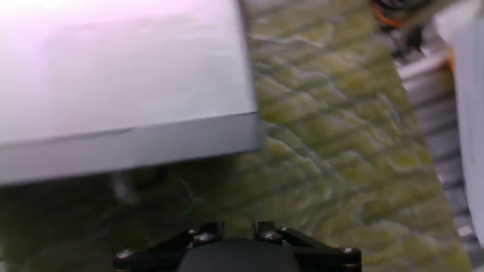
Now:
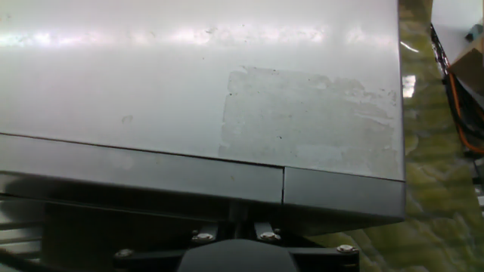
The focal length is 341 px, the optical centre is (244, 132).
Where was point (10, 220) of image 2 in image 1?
out of view
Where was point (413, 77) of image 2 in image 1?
out of view
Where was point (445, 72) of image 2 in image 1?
out of view
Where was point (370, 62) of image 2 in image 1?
out of view
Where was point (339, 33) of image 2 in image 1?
out of view
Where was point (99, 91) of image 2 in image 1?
out of view
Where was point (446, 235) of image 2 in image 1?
[371, 115]
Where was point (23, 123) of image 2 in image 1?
out of view
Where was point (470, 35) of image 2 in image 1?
out of view
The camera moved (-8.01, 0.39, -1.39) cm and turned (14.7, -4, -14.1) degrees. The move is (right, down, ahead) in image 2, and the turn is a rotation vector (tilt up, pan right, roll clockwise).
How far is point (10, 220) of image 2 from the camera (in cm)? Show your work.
Match in image 1: out of view, so can't triangulate
Depth by eye ≈ 45.8 cm
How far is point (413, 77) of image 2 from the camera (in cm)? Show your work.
Match in image 1: out of view, so can't triangulate
Depth by eye ≈ 55.4 cm
